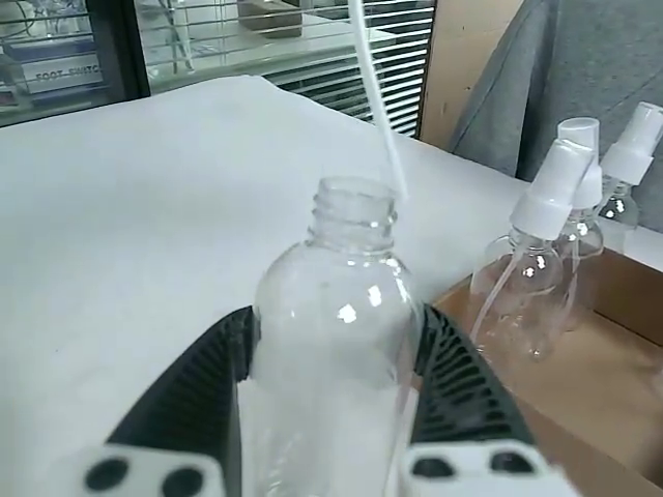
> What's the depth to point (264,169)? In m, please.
0.516
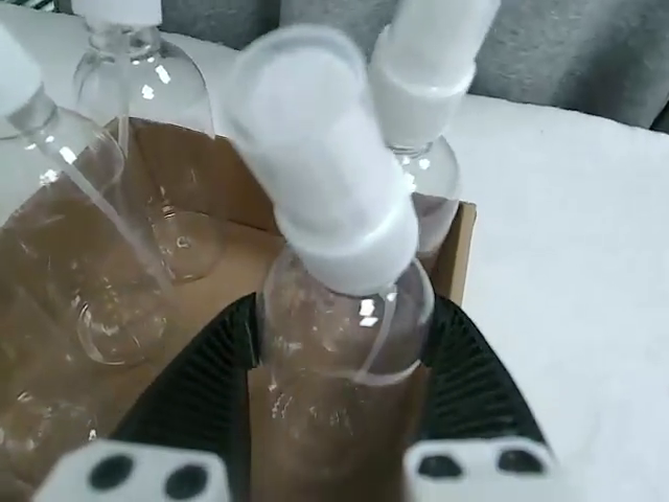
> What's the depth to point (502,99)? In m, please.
0.331
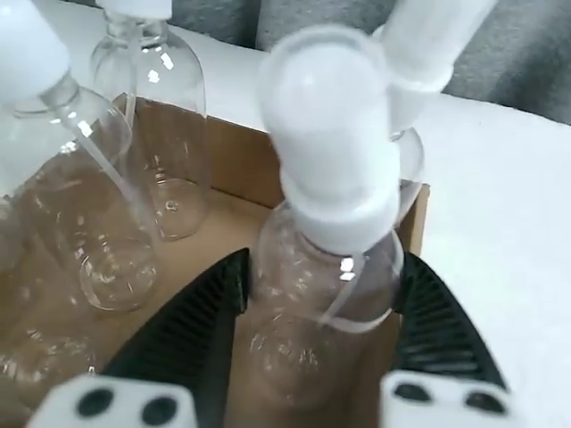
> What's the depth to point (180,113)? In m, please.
0.156
